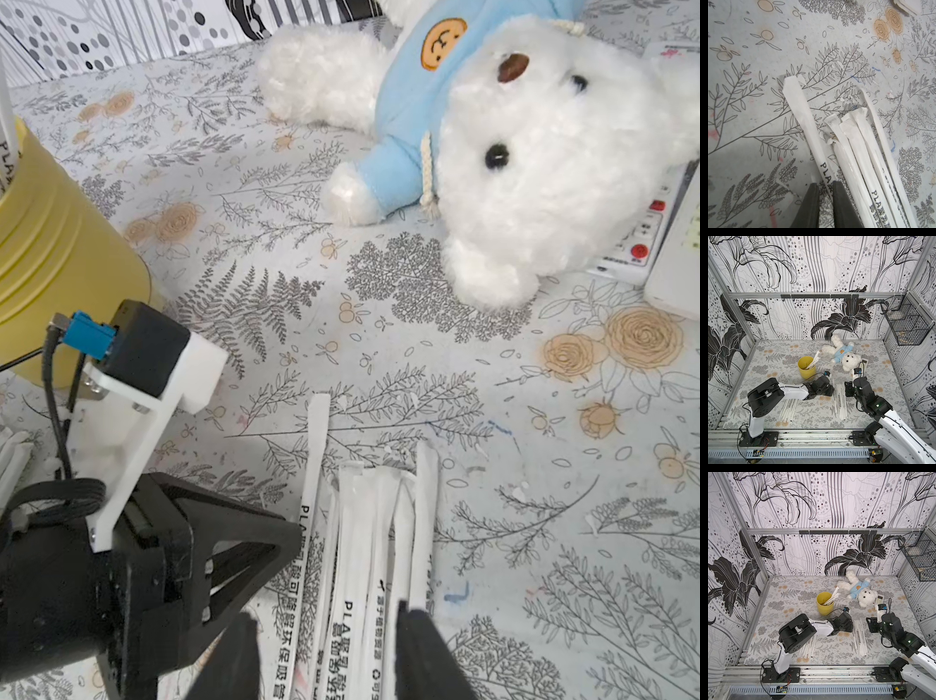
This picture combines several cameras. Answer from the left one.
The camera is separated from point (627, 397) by 269 millimeters.
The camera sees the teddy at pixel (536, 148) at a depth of 243 millimeters.
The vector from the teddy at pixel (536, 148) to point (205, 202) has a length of 291 millimeters.
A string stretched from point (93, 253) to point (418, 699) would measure 276 millimeters.
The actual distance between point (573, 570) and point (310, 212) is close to 293 millimeters.
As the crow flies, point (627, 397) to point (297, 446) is 191 millimeters.
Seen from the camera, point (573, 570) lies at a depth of 237 millimeters.
